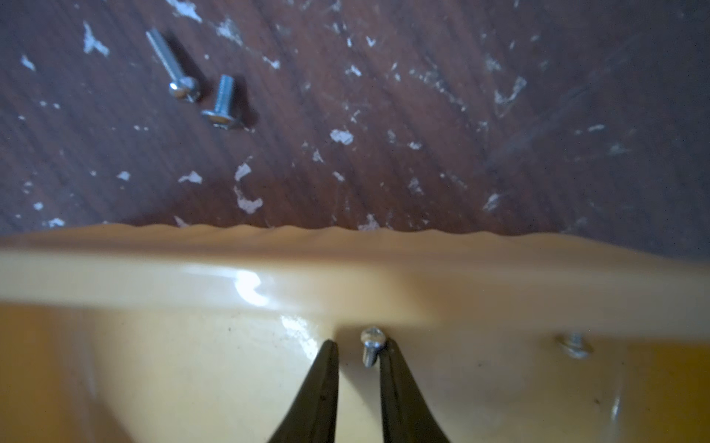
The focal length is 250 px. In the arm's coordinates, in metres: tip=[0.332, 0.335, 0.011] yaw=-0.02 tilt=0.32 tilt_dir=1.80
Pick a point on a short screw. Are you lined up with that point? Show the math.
Short screw: at (218, 116)
Going straight down, the gripper lands at: (356, 358)
Offset right in the image ≈ -0.045 m
Offset up in the image ≈ 0.082 m
Image right, in the arm's axes = (cos(yaw), sin(yaw)) = (cos(-0.02), sin(-0.02)) = (1.000, -0.020)
Image up, in the arm's axes = (-sin(yaw), cos(yaw)) = (0.020, 1.000)
Move = offset right × image right + offset up × image up = -0.045 × (1.000, -0.020) + 0.082 × (0.020, 1.000) = (-0.043, 0.083) m
Goal = tip + move = (0.332, 0.335) + (-0.043, 0.083) = (0.289, 0.418) m
Distance to move = √((-0.043)² + 0.083²) = 0.093 m
Lined up (within 0.02 m)? 0.093 ≥ 0.02, so no
